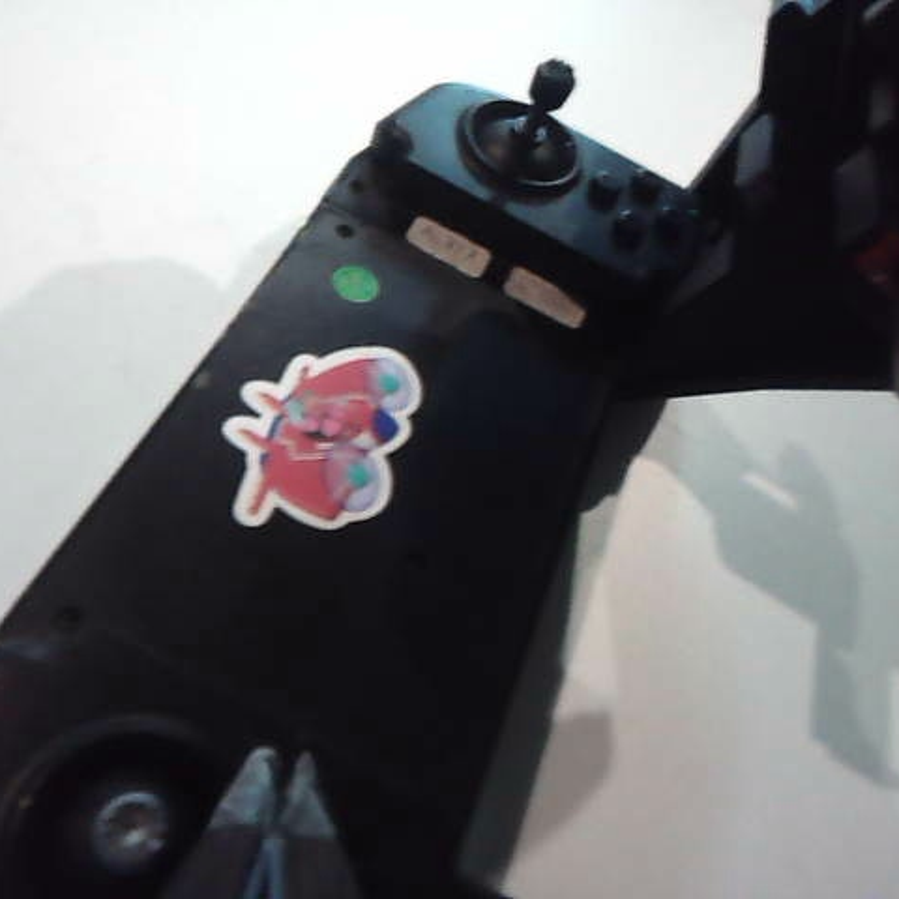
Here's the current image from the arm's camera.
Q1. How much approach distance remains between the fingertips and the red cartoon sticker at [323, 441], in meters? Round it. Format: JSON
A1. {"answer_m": 0.08}

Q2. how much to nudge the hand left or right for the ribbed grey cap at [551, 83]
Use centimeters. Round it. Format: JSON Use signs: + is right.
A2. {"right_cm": 5}

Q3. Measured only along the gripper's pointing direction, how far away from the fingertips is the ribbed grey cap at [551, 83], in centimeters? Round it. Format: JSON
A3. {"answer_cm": 14}

